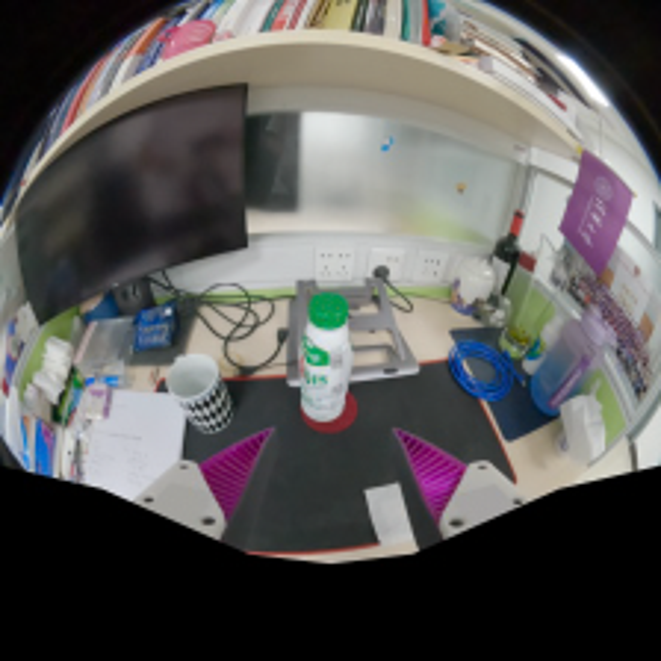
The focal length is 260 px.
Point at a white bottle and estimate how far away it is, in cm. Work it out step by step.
Location: (326, 355)
Opposite edges: (302, 357), (352, 357)
Apparent span = 352 − 302 = 50 px
Real span ≈ 5.4 cm
Depth = focal length × real span ÷ apparent span = 260 × 5.4 ÷ 50 = 28.1 cm
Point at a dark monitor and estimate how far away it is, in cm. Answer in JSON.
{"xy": [160, 184], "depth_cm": 28.8}
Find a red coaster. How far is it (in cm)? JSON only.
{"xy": [346, 420], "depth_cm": 35.5}
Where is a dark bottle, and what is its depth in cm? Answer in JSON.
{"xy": [506, 255], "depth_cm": 48.7}
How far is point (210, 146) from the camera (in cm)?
28.7
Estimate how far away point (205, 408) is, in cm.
28.5
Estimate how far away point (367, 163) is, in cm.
41.9
